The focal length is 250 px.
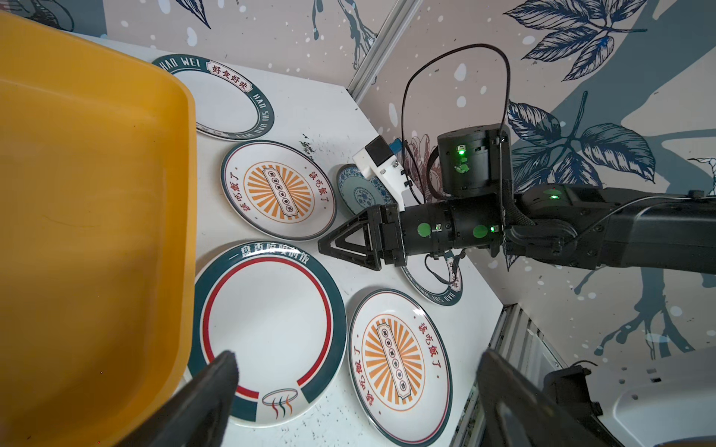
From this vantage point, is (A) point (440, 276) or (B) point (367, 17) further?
(B) point (367, 17)

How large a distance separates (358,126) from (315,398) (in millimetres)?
578

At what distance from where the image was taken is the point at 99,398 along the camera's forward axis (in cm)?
18.9

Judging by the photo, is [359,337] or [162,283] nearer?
[162,283]

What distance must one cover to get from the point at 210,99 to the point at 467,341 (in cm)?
59.6

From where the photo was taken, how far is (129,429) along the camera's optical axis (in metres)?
0.16

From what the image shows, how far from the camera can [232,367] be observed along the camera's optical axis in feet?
0.30

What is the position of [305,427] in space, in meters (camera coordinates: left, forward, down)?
(0.052, 0.256, 0.199)

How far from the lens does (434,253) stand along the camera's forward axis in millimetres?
291

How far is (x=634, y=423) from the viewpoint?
0.27 m

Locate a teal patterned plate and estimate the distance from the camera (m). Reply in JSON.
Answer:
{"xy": [358, 193], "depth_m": 0.509}

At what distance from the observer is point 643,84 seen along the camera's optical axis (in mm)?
421

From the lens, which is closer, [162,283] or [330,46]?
[162,283]

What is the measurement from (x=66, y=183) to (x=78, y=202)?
0.074 feet

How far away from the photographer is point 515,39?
518mm

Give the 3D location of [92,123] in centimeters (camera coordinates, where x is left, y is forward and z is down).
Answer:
(29.9, 28.5, -10.0)

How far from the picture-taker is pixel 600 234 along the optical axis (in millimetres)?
215

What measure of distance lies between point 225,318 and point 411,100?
2.161ft
